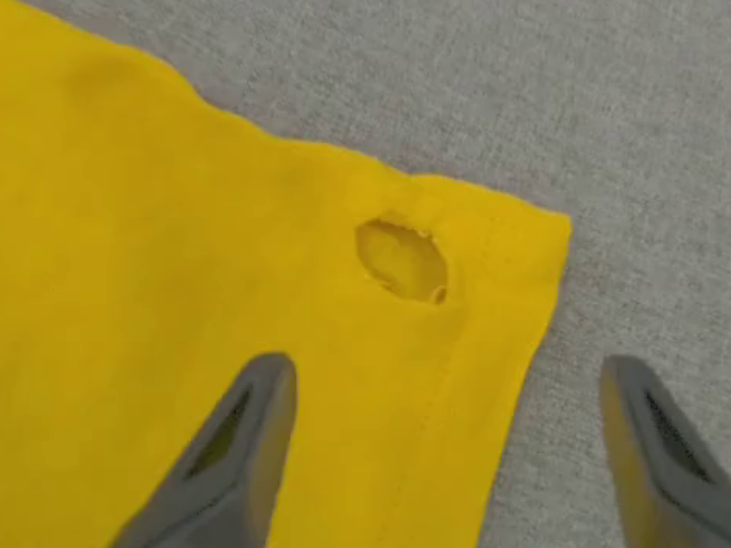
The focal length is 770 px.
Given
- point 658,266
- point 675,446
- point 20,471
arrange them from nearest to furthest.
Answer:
point 675,446 → point 20,471 → point 658,266

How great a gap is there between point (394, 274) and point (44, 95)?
76mm

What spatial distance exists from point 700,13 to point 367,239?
4.68 inches

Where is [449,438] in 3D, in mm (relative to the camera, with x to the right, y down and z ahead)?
(17, 33, 151)

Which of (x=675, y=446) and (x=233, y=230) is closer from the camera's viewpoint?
(x=675, y=446)

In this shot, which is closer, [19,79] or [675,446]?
[675,446]

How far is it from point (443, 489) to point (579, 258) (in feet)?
0.20

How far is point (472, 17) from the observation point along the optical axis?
0.19 m

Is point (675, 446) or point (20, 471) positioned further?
point (20, 471)

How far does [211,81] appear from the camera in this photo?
169 millimetres

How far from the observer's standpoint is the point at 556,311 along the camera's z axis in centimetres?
16.6

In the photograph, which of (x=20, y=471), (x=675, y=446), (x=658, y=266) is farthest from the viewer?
(x=658, y=266)

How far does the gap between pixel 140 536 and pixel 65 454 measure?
0.235 feet

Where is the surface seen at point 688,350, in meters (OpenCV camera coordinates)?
(0.075, 0.017, 0.169)

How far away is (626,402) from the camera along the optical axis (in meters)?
0.10

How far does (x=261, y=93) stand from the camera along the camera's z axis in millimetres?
170

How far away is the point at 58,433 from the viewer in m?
0.14

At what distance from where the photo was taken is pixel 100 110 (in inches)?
6.28

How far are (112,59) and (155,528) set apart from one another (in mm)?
113

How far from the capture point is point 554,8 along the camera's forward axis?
0.636 ft

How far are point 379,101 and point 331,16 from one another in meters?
0.02

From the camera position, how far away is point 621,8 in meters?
0.20

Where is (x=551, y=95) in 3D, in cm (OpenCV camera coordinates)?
(4.5, -4.3, 18.4)
